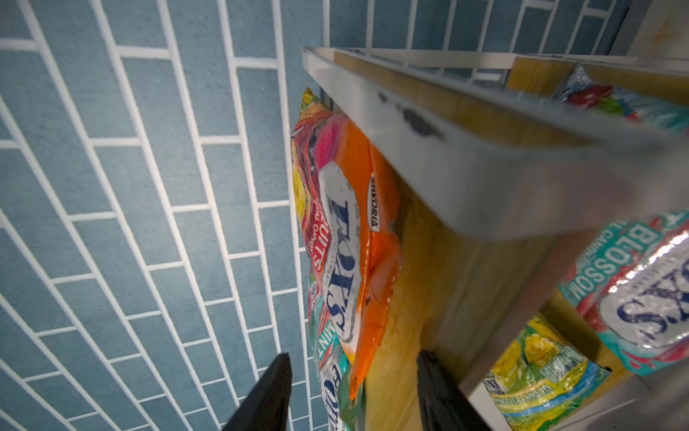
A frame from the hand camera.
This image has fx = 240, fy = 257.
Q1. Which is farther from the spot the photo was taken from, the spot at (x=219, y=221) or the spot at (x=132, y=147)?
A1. the spot at (x=219, y=221)

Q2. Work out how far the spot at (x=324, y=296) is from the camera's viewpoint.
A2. 14.9 cm

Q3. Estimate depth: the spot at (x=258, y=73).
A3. 21.7 cm

